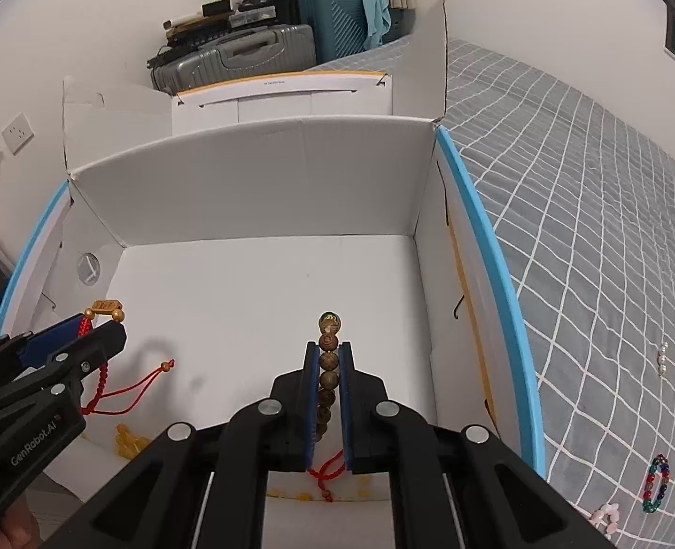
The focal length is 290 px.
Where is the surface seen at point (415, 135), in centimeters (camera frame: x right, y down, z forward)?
(5.4, -9.6, 17.9)

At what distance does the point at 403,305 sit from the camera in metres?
0.228

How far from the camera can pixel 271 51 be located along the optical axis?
1.951 feet

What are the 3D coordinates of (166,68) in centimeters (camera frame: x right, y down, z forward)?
(-40.9, -50.4, 47.5)

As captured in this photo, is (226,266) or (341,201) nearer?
(341,201)

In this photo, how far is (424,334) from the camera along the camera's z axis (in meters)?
0.213

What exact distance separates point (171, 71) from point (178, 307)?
61.0 cm

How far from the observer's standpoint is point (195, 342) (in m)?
0.215

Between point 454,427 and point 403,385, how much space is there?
55mm

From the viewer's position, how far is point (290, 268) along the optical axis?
252 mm

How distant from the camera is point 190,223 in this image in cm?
25.2

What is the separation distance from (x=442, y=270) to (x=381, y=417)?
0.133 meters

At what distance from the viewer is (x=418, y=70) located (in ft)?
0.704

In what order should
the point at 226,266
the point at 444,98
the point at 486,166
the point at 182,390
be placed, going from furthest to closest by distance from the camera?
the point at 486,166
the point at 226,266
the point at 182,390
the point at 444,98

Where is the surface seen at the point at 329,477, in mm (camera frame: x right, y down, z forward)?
(-5, 134, 158)

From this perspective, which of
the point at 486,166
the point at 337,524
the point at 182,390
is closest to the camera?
the point at 337,524

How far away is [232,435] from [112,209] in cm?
28.4

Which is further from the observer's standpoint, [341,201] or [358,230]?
[358,230]

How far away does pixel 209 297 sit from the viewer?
238 mm

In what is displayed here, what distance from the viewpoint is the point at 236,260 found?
259mm

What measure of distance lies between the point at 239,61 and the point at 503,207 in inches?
26.86

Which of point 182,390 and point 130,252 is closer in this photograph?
point 182,390

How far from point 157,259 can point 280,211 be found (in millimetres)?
148
